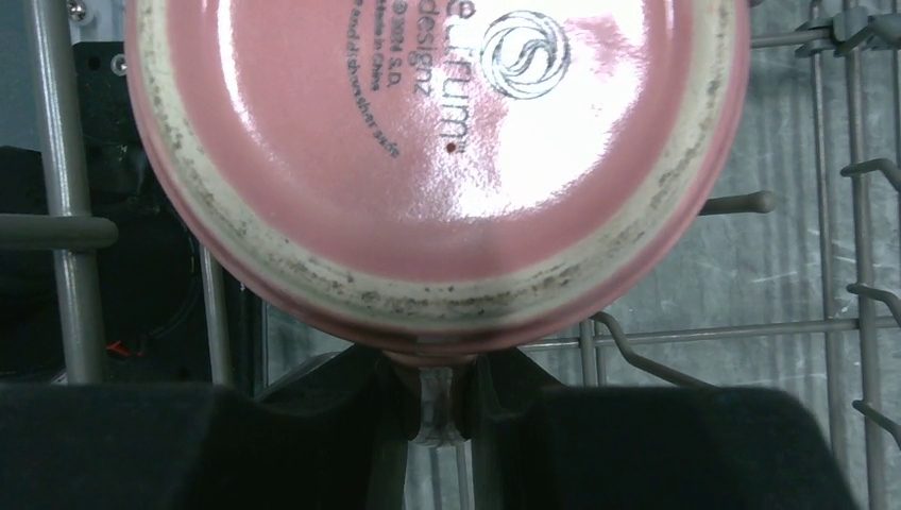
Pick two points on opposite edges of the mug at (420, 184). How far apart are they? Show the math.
True size ≈ 8.3 cm
Edges: (162, 184), (712, 184)
Apparent size = 712 − 162 = 550 px
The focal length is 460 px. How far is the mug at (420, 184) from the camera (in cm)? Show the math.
Depth = focal length × true size / apparent size = 460 × 8.3 / 550 = 6.9 cm
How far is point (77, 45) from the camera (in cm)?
20.9
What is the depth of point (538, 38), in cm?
6.5
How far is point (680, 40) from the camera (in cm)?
6.5
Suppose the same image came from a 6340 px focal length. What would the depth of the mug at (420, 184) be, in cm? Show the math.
Depth = focal length × true size / apparent size = 6340 × 8.3 / 550 = 95.7 cm
